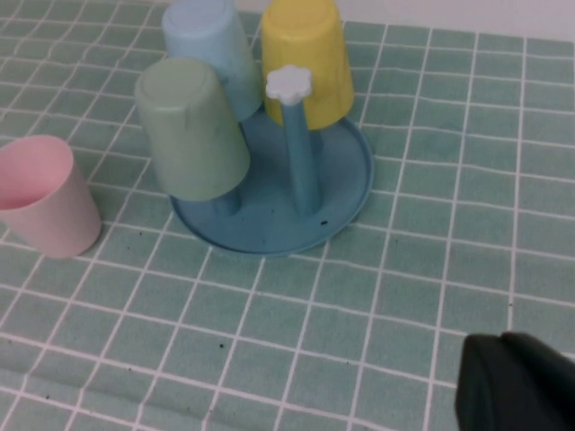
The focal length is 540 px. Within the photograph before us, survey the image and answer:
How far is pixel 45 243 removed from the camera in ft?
1.487

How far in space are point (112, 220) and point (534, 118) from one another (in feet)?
1.279

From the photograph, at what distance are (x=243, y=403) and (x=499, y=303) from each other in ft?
0.657

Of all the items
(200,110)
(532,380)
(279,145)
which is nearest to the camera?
(532,380)

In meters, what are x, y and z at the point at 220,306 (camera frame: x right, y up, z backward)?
(-0.047, -0.066, -0.428)

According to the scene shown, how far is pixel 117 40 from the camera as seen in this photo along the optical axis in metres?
0.628

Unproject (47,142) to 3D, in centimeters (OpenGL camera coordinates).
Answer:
(-19.2, 6.7, -45.0)

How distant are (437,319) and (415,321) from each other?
0.62 inches

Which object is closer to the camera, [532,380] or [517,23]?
[532,380]

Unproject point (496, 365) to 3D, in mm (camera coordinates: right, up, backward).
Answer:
(38, -25, -97)

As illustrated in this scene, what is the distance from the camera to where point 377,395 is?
37.7 centimetres

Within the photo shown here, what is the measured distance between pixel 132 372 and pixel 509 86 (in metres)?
0.421

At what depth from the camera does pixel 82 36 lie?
2.099ft

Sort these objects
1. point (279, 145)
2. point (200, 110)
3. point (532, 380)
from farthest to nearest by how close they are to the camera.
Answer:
point (279, 145)
point (200, 110)
point (532, 380)

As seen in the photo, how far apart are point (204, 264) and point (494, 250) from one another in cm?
23.2

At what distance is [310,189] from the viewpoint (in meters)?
0.438

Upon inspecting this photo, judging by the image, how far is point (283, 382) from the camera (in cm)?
39.0

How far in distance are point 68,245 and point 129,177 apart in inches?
3.52

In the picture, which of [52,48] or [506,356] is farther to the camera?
[52,48]

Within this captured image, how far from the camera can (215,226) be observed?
46.9 cm

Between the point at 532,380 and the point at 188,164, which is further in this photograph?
the point at 188,164

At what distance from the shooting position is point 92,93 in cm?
58.3

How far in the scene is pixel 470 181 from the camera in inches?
18.27
